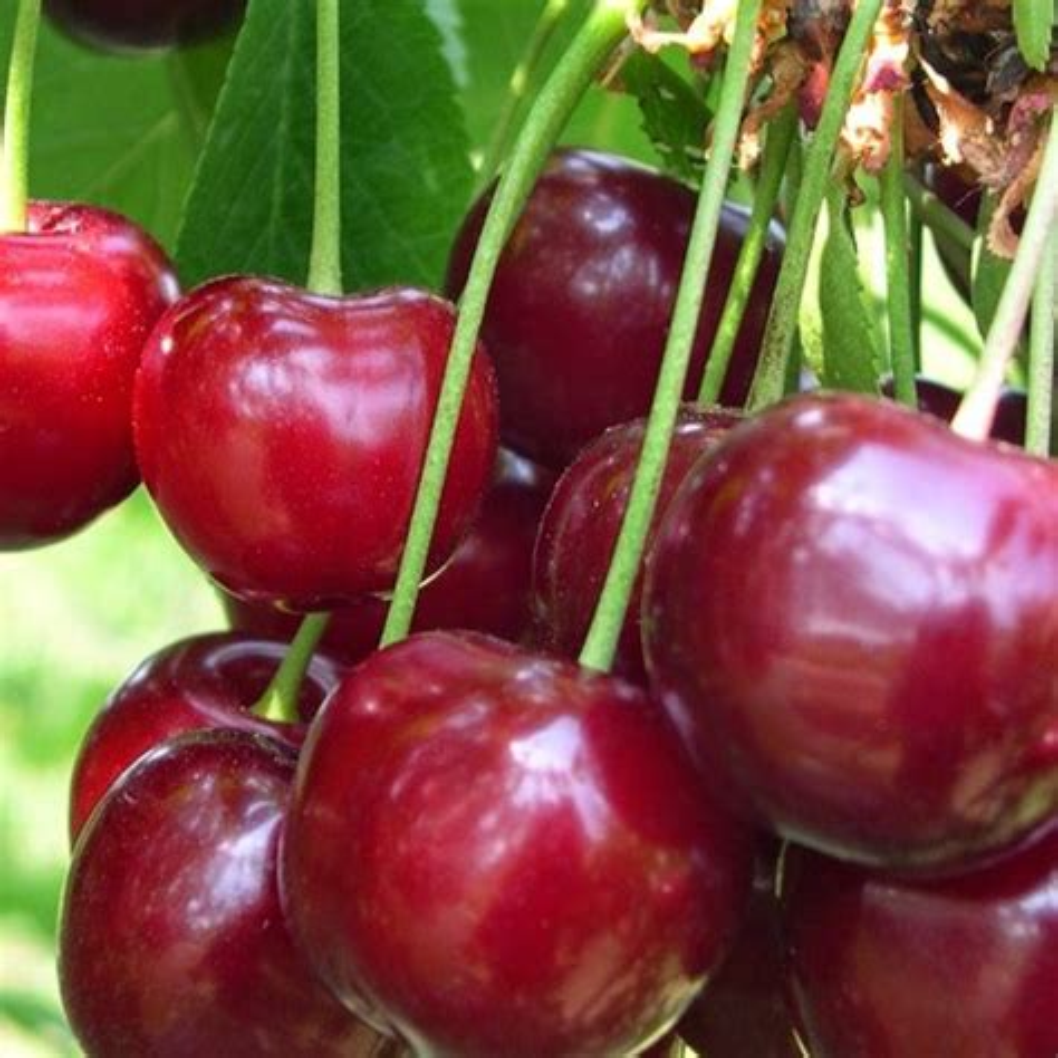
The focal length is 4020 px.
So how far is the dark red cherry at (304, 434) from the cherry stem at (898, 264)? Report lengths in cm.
4.6
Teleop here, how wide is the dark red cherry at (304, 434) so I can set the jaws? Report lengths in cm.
2.3
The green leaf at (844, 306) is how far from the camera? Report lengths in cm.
27.6
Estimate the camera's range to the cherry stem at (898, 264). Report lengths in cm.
27.7
